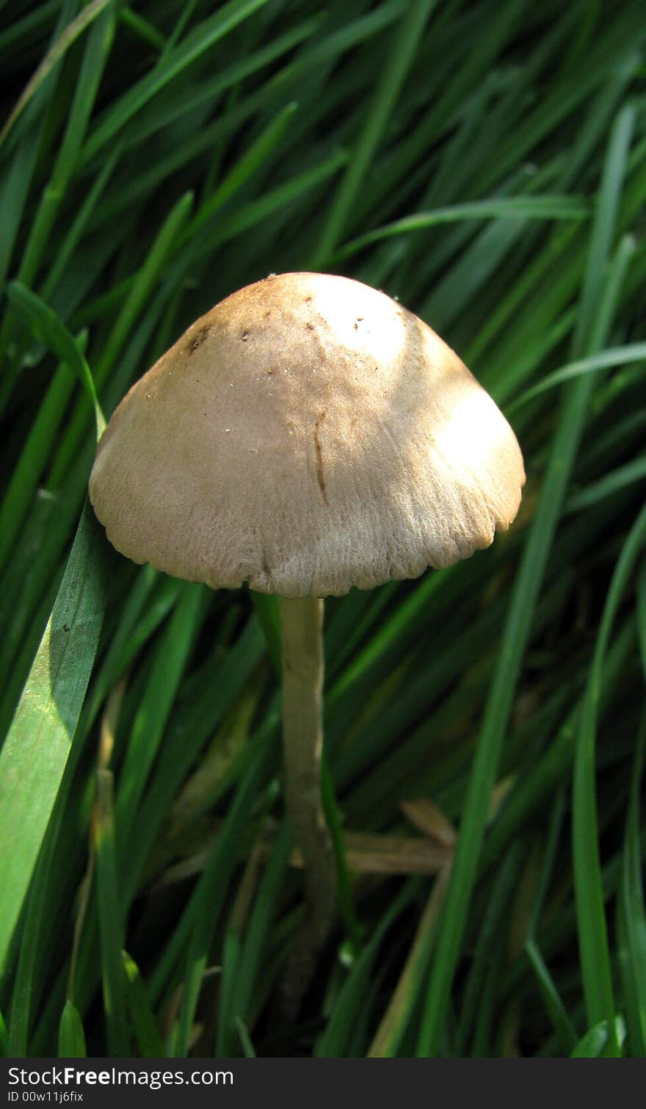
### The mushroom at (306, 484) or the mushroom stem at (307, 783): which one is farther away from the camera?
the mushroom stem

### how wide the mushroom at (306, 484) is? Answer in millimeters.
35 millimeters

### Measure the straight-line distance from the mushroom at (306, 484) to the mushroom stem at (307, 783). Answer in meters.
0.040 meters

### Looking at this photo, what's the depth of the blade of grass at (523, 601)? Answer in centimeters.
14.2 centimeters

